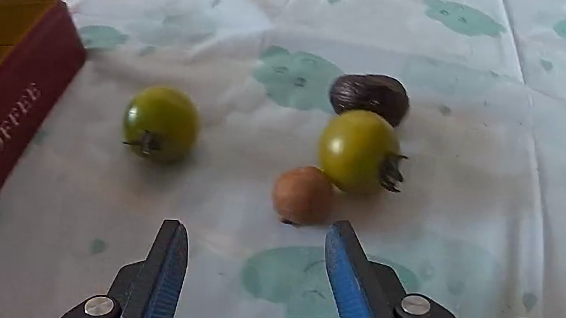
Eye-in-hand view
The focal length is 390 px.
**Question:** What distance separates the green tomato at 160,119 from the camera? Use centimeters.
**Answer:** 16.9 cm

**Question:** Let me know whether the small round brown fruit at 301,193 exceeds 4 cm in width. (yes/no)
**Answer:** No

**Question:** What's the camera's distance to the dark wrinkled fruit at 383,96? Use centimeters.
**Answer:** 16.8 cm

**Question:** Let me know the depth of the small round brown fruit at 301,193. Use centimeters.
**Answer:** 15.0 cm

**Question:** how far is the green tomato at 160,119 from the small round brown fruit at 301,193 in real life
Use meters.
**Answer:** 0.069 m

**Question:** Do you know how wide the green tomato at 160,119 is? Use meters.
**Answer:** 0.035 m

